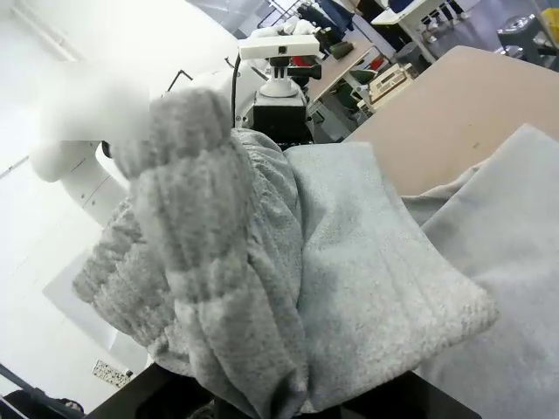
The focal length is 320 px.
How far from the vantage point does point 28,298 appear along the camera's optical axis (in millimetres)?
2057

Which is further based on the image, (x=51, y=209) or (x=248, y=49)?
(x=51, y=209)

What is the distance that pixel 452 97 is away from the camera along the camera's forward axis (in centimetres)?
48.2

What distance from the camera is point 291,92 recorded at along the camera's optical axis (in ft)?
0.962

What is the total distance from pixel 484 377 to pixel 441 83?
1.823 feet

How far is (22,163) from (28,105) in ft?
2.320

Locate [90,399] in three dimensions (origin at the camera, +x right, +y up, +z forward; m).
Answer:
(-1.428, -1.377, 1.799)

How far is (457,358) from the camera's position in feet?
0.721

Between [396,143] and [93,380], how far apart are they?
257.2 cm

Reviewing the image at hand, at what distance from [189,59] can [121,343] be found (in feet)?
11.585

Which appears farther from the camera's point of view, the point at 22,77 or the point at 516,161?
the point at 22,77

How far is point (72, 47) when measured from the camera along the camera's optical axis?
2.957 metres

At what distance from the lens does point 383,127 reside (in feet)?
2.060

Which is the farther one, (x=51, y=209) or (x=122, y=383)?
(x=51, y=209)

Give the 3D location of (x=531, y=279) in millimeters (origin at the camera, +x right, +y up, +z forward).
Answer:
(214, -53, 204)

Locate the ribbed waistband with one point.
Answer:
[210, 253]

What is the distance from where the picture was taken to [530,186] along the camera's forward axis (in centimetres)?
25.4

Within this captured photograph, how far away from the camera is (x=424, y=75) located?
2.057 ft
